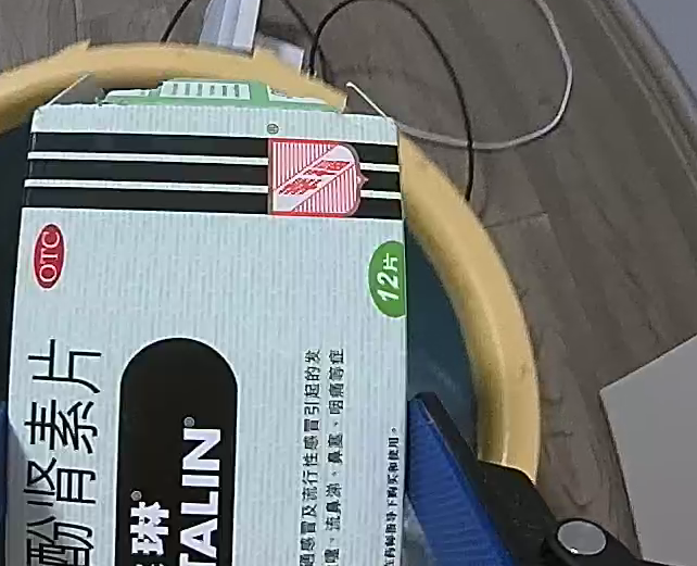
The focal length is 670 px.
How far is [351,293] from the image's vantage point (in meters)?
0.114

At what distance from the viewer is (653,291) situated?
0.511m

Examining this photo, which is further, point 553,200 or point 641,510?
point 553,200

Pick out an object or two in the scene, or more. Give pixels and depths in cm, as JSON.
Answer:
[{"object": "bin", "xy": [498, 356], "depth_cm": 19.9}, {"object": "medicine box", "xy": [205, 434], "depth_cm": 10.5}, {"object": "white power strip", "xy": [240, 10], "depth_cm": 48.3}]

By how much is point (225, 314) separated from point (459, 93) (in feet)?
1.625

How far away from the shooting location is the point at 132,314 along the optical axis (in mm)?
106

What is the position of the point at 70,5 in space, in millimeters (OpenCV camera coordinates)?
(-255, -263, 552)

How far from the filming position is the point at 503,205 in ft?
1.714

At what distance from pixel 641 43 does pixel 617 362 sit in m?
0.279

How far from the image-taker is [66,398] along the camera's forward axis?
0.102 m

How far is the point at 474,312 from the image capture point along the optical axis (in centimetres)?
20.7

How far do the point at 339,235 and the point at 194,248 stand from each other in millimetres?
25

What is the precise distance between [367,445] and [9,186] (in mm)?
192

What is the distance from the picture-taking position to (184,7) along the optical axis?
56.4cm

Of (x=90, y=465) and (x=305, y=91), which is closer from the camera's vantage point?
(x=90, y=465)

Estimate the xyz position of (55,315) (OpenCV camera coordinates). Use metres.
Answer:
(-0.048, 0.006, 0.104)

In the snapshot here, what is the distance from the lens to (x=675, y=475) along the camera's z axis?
382mm

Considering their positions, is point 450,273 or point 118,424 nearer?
point 118,424
